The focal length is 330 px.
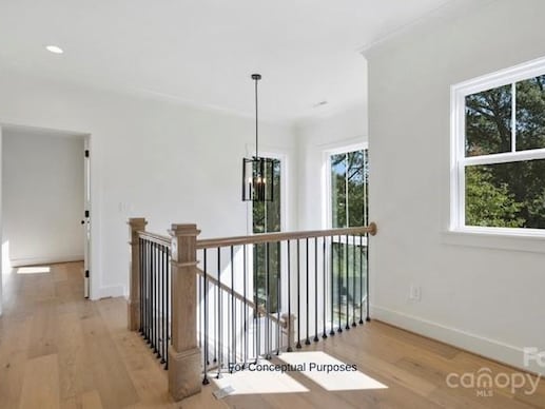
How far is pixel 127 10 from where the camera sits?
8.31 ft

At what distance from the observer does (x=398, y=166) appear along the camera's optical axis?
9.33ft

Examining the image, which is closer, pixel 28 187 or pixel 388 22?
pixel 388 22

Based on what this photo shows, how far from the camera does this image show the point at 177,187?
185 inches

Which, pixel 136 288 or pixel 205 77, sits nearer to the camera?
pixel 136 288

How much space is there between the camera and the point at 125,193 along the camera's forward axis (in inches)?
169

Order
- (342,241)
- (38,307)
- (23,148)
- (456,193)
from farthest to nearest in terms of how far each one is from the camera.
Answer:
(23,148), (342,241), (38,307), (456,193)

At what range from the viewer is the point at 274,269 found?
19.5 feet

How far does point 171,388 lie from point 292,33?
2.81m

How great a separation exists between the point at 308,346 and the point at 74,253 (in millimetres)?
6024

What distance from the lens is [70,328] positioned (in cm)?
315

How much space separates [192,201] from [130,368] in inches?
108

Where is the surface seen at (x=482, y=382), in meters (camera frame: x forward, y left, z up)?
(1.98, -1.34, -1.13)

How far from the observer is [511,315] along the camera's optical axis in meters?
2.14

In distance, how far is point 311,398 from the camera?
1.90 meters

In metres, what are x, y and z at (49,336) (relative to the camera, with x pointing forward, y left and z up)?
(2.96, 1.92, -1.14)

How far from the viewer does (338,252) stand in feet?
16.3

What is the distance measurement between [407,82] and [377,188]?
968mm

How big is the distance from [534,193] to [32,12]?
3.92 meters

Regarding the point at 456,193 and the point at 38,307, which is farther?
the point at 38,307

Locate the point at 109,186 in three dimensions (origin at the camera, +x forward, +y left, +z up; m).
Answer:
(4.16, 1.99, 0.23)

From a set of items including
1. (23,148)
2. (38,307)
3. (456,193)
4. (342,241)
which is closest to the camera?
(456,193)

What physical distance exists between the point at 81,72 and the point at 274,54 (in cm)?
217
